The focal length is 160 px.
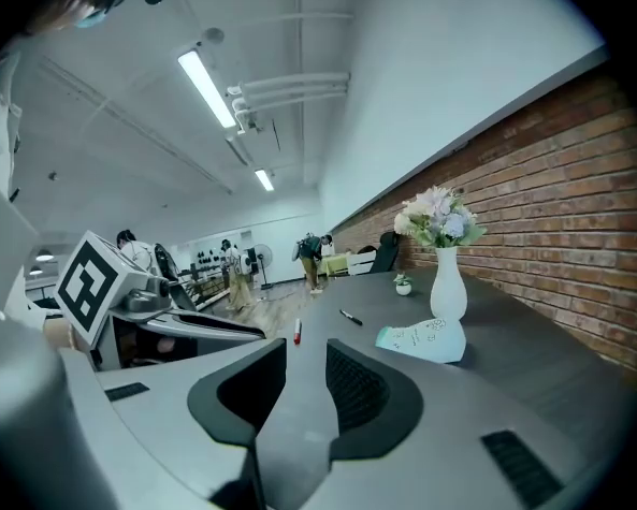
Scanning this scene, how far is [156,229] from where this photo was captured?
345.6 cm

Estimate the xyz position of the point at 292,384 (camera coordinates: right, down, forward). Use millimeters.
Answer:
(-48, 262, 269)

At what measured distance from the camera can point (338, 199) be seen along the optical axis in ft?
10.051

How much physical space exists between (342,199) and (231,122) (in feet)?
6.958

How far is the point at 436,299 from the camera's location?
0.390 m

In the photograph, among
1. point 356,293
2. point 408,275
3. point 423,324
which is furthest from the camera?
point 408,275

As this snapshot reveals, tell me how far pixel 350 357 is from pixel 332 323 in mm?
481

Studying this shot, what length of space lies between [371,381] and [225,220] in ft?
19.268

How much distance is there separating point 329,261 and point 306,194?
317.0cm

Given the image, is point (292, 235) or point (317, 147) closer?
point (317, 147)

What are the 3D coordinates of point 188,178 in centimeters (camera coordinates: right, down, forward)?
(-337.3, -206.2, 329.2)

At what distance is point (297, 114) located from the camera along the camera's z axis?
2.189m

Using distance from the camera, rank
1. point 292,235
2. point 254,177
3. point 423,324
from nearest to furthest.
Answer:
point 423,324 → point 254,177 → point 292,235

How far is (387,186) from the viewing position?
4.500ft

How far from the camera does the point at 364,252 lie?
1.918 metres

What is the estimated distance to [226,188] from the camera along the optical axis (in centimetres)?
438.2

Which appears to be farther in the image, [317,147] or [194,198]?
[194,198]

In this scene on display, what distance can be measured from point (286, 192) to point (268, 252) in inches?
81.70

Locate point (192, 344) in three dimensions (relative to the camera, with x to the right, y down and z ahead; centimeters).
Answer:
(-9.1, 6.6, 8.9)

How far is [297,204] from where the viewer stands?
5.121m

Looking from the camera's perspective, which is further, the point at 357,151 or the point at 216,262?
the point at 216,262

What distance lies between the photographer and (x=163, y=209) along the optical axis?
362.6 centimetres

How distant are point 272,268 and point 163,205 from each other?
3854 mm
